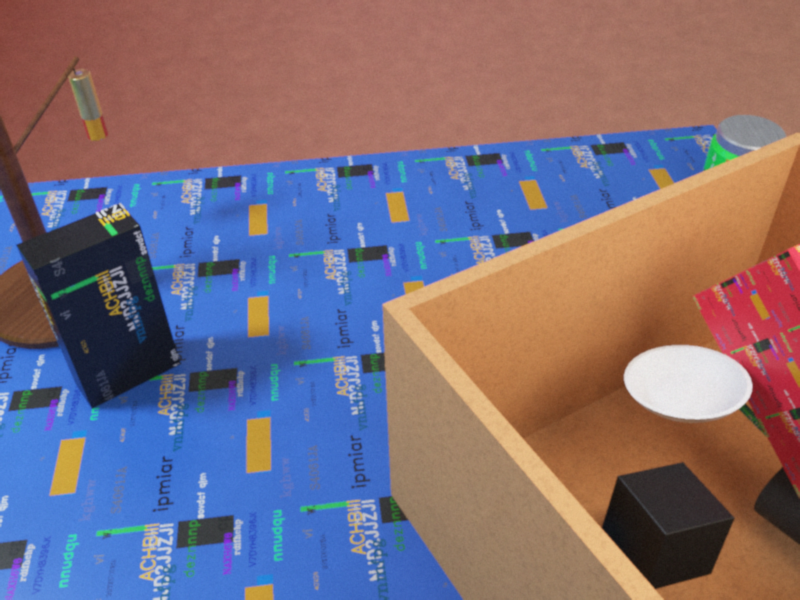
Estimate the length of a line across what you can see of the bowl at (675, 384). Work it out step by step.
True span ≈ 8.6 cm
Endpoints: (626, 384), (751, 384)
Span in pixels = 751 - 626 = 125 px
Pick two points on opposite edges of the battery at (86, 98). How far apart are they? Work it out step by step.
True span ≈ 7.2 cm
Endpoints: (77, 70), (99, 139)
Span in pixels = √((99 - 77)² + (139 - 70)²) = 72 px
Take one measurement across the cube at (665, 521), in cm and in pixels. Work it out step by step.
True span ≈ 8.6 cm
Endpoints: (622, 475), (711, 571)
Span in pixels = √((711 - 622)² + (571 - 475)²) = 131 px
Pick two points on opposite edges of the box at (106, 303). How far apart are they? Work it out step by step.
True span ≈ 9.4 cm
Endpoints: (51, 327), (156, 282)
Span in pixels = √((156 - 51)² + (327 - 282)²) = 114 px
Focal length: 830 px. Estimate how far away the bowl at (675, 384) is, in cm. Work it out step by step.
Depth = focal length · true span / span in pixels = 830 · 8.6 / 125 = 57.1 cm
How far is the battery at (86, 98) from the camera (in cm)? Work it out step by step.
Depth = focal length · true span / span in pixels = 830 · 7.2 / 72 = 83.0 cm
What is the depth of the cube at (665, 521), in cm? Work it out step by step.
Depth = focal length · true span / span in pixels = 830 · 8.6 / 131 = 54.5 cm
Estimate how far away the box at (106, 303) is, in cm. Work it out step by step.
Depth = focal length · true span / span in pixels = 830 · 9.4 / 114 = 68.4 cm
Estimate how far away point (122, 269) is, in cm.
70.9
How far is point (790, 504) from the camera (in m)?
0.619
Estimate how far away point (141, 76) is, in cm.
263.9
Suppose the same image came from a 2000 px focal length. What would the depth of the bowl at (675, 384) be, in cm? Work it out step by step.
Depth = focal length · true span / span in pixels = 2000 · 8.6 / 125 = 137.6 cm
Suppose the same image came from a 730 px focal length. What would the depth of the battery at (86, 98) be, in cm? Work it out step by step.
Depth = focal length · true span / span in pixels = 730 · 7.2 / 72 = 73.0 cm
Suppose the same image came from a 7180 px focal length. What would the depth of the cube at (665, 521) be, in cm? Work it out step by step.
Depth = focal length · true span / span in pixels = 7180 · 8.6 / 131 = 471.4 cm
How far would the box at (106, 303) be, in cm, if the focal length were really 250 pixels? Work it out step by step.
Depth = focal length · true span / span in pixels = 250 · 9.4 / 114 = 20.6 cm
